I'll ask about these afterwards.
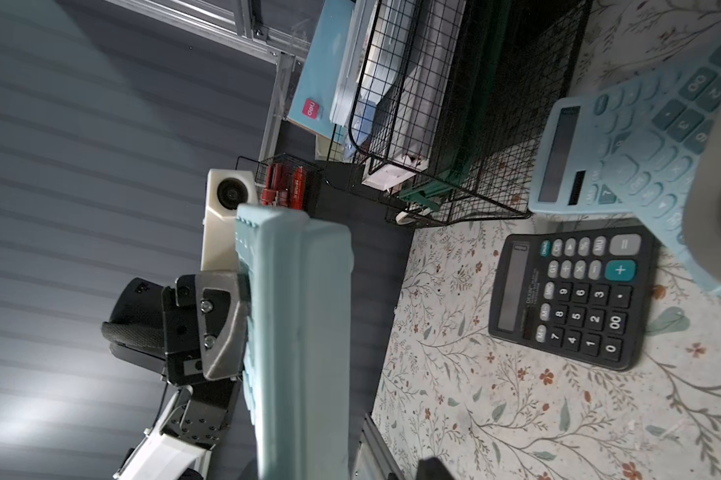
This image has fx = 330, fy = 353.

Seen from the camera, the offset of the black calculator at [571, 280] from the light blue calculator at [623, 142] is 3.0 cm left, 11.7 cm down and 2.8 cm forward.
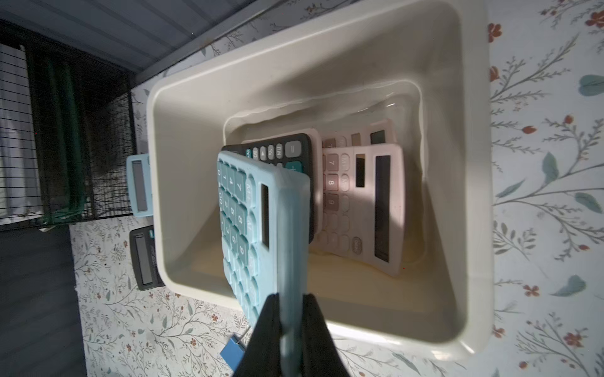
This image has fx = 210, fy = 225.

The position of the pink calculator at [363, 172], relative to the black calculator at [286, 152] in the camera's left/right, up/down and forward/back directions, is 8.1 cm right, 2.3 cm down and 2.8 cm back.
